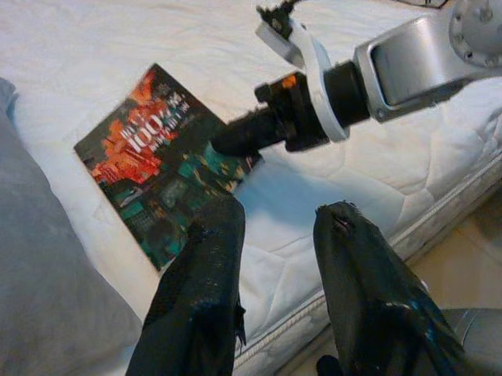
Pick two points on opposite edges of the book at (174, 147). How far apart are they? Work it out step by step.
Actual size ≈ 14.1 cm
Opposite edges: (116, 210), (209, 110)
Apparent size = sqrt((209 - 116)^2 + (210 - 110)^2) = 137 px
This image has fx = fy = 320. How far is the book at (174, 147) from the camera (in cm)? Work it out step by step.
Depth = focal length * actual size / apparent size = 320 * 14.1 / 137 = 32.9 cm
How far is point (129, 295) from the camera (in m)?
0.290
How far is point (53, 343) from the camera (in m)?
0.201
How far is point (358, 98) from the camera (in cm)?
22.7
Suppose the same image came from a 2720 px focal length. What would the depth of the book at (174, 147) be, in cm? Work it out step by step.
Depth = focal length * actual size / apparent size = 2720 * 14.1 / 137 = 279.9 cm
